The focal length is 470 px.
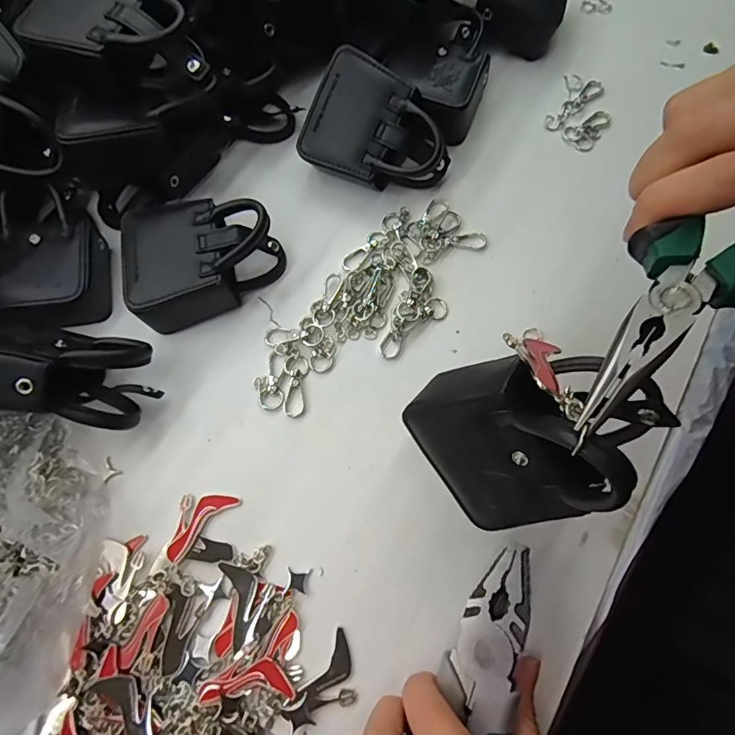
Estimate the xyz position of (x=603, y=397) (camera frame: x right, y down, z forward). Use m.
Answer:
(0.079, 0.010, 0.159)

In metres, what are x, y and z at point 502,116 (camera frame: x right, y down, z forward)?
(0.105, -0.194, 0.367)

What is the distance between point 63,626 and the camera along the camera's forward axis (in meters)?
0.26

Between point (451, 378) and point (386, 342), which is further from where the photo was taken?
point (386, 342)

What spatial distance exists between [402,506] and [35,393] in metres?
0.20

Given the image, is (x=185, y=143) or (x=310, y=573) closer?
(x=310, y=573)

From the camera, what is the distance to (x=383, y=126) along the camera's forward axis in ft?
1.03

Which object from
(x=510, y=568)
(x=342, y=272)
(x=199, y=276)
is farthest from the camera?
(x=342, y=272)

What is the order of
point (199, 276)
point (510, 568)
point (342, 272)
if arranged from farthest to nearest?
point (342, 272)
point (199, 276)
point (510, 568)

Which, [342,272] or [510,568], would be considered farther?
[342,272]

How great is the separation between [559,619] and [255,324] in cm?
24.6

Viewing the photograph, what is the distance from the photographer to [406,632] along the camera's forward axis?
0.25 metres

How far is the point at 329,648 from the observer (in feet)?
0.81

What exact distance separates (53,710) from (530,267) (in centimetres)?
37.4

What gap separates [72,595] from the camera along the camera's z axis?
0.849 feet

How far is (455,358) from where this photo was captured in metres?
0.30

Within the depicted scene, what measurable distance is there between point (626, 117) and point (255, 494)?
1.230 ft

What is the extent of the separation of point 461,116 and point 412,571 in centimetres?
30.2

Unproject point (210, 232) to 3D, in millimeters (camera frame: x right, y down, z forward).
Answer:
(-100, -85, 300)

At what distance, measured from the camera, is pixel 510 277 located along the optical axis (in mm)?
320

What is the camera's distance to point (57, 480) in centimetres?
27.5

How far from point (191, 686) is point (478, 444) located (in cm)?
19.0

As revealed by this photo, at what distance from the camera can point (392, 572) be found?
260mm
